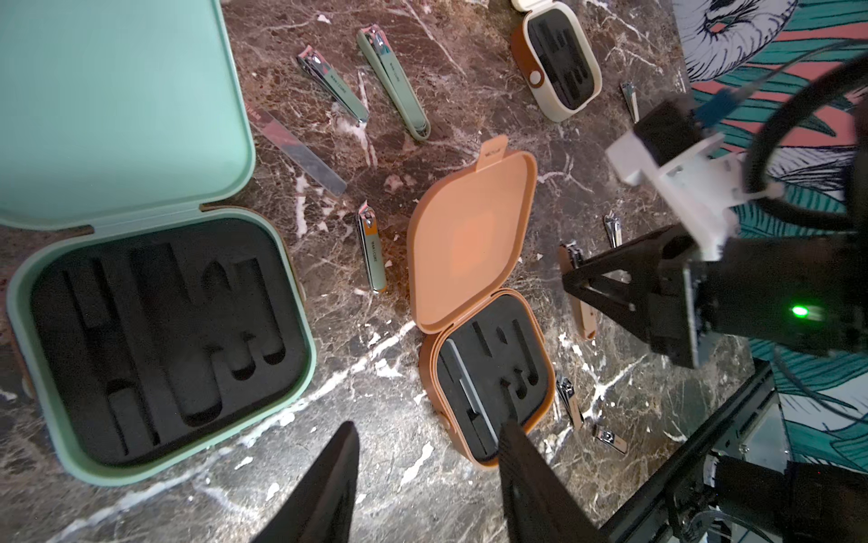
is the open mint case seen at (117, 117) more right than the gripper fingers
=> No
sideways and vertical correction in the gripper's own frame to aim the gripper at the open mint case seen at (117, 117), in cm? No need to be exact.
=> Left: 13 centimetres; up: 8 centimetres
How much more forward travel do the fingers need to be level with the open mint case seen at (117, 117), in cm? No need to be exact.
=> 8 centimetres
